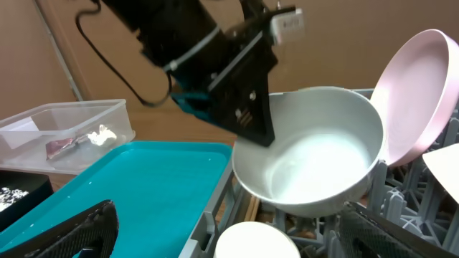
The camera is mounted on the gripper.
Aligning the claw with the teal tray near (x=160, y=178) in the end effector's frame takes 12.9 cm left and 19.7 cm down.
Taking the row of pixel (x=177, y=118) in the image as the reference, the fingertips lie below it.
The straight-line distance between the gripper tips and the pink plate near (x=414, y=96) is 33.5 cm.
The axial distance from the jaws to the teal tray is 28.8 cm.
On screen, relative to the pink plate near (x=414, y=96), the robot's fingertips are lower.
